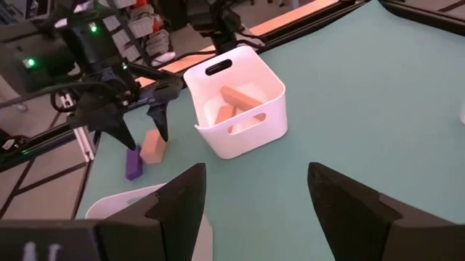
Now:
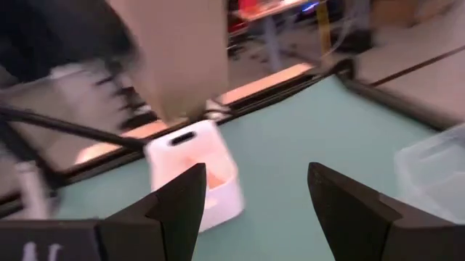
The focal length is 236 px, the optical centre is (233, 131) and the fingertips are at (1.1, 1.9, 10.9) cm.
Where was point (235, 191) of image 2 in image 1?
[283, 108]
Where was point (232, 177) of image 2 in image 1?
[282, 92]
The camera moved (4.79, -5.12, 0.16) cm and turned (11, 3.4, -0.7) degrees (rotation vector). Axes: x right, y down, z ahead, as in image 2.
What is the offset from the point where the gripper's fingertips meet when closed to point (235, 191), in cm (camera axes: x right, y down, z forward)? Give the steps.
Match in image 1: (283, 108)
Lens distortion: small
Without the rotation = (283, 108) rotated by (-11, -3.4, 0.7) degrees = (268, 154)
Disparity in y = 154 − 191 = -37 px
Pixels from centre = 154 − 131 = 23 px
Depth = (focal length × move down − pixels from centre × move ahead) / disparity = (236 × (-5.12) − 23 × 0.16) / (-37) = (-1208.32 − 3.68) / (-37) = -1212 / (-37) = 32.8 cm
Right of the camera = (x − centre x) × depth / focal length = (235 − 233) × 32.8 / 236 = 0.3 cm
Down from the camera = (y − centre y) × depth / focal length = (191 − 131) × 32.8 / 236 = 8.3 cm
From the fingertips = (right, down, depth) − fingertips = (0.3, 8.3, 32.8) − (1.1, 1.9, 10.9) = (-0.8, 6.4, 21.9) cm
Between the fingers? no
